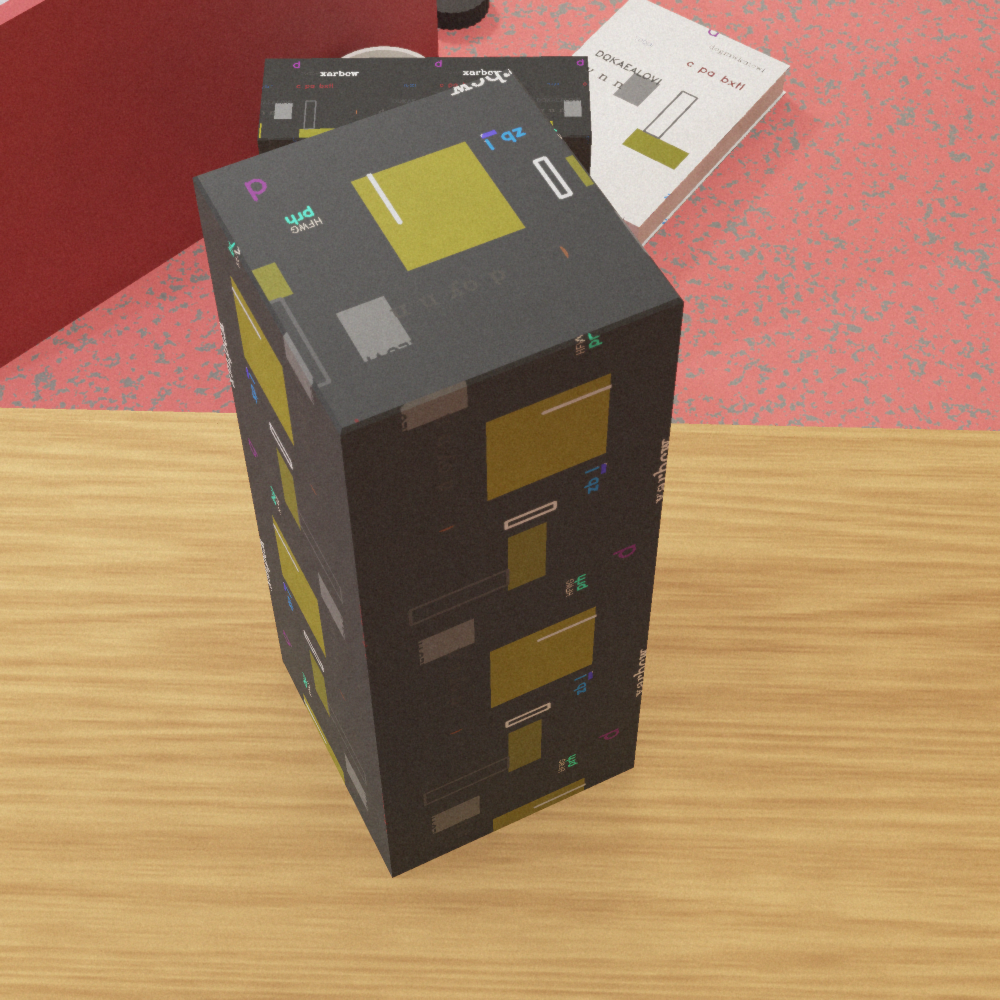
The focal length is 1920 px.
[request] Find the depth of the spot at [113, 758]. Report lengths in inches.
[reply] 20.0 inches
[request] Find the depth of the spot at [273, 198]. Report lengths in inches.
[reply] 14.7 inches
[request] Find the depth of the box @ [449, 452]. Report lengths in inches.
[reply] 14.1 inches
[request] Find the depth of the spot at [813, 800]. Report lengths in inches.
[reply] 19.7 inches
[request] Find the depth of the spot at [485, 942]. Report lengths in inches.
[reply] 18.8 inches
